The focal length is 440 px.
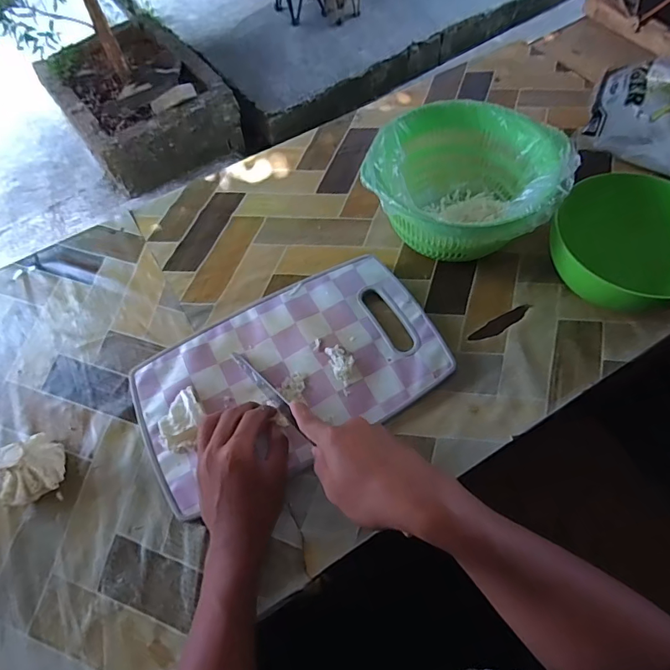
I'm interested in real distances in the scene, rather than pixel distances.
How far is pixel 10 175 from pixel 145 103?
0.810 metres

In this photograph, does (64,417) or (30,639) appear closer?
(30,639)

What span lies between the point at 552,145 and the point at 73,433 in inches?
26.24

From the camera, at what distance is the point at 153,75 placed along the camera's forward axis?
84.25 inches

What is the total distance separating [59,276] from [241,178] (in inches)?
12.18

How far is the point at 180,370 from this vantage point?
1.762 ft

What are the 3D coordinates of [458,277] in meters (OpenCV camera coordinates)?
(0.166, -0.077, 0.594)

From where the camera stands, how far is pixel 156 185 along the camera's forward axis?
2.104m

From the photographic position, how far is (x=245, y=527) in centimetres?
40.2

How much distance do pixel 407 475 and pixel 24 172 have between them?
2.655 metres

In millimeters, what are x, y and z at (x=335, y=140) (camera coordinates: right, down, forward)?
(0, -330, 750)

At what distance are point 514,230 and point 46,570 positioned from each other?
0.618m

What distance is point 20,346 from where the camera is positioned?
1.919 ft

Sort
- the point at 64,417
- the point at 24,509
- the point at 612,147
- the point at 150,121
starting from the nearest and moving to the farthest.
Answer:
the point at 24,509 → the point at 64,417 → the point at 612,147 → the point at 150,121

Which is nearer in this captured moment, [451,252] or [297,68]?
[451,252]

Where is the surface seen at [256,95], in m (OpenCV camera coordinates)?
(-0.408, -1.240, 2.283)

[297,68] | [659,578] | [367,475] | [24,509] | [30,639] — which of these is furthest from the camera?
[297,68]

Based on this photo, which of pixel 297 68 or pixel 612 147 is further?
pixel 297 68

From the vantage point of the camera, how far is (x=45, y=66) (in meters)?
2.104

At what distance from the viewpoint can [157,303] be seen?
1.991 feet

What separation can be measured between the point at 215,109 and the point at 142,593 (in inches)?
84.09

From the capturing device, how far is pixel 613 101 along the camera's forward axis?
2.198 feet

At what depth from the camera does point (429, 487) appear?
35.2cm
